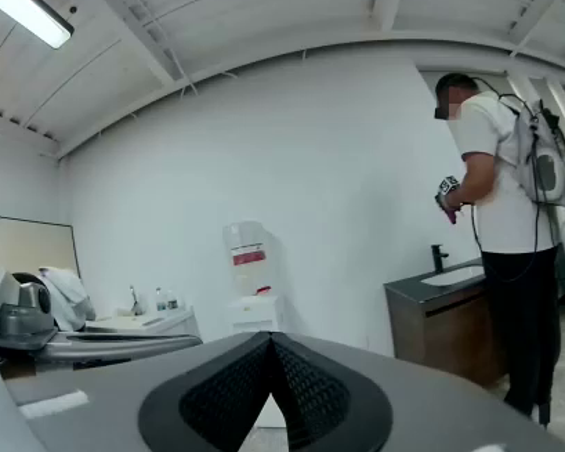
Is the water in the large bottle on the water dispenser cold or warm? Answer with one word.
Unknown
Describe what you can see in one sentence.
Beyond my dark gripper and a grey surface, a person in a white top and dark trousers wearing a backpack stands by a sink cabinet in a white-walled room, with a water dispenser against the wall and a counter holding bottles on the left.
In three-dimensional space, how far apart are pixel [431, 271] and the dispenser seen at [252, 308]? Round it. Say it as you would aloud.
One hundred fifteen centimetres
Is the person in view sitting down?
No, they're standing.
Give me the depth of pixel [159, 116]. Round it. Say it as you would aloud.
One hundred sixty centimetres
